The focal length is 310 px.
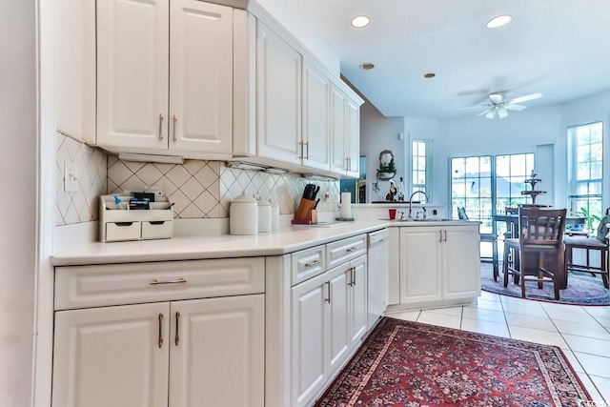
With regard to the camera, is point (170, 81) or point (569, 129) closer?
point (170, 81)

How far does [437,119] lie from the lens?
629cm

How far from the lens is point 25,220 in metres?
1.05

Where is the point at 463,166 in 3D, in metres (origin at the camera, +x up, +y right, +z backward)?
(0.74, 3.17, -6.20)

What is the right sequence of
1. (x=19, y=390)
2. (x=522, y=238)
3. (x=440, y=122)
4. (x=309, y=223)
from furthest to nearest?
(x=440, y=122), (x=522, y=238), (x=309, y=223), (x=19, y=390)

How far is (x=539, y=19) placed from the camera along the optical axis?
8.96ft

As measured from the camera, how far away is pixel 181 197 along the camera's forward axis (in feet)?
6.14

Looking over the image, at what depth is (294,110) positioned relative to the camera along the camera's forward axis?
7.24 feet

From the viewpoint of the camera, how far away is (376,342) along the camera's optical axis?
2.38 metres

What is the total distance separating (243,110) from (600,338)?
3.17 m

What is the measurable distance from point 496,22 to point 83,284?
354cm

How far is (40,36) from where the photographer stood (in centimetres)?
107

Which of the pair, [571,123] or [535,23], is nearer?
[535,23]

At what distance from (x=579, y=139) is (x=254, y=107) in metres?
5.85

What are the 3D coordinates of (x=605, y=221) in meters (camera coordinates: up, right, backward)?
(-0.23, 3.82, -3.95)

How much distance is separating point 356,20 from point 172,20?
5.74ft

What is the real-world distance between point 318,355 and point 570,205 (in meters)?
5.71

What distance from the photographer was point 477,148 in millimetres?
6004

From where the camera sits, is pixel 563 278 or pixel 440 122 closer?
pixel 563 278

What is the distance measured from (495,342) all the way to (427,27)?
108 inches

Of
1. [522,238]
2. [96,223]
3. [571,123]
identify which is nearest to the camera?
[96,223]

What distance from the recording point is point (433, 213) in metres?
3.83

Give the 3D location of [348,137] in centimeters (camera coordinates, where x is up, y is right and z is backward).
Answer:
(65, 43, -309)
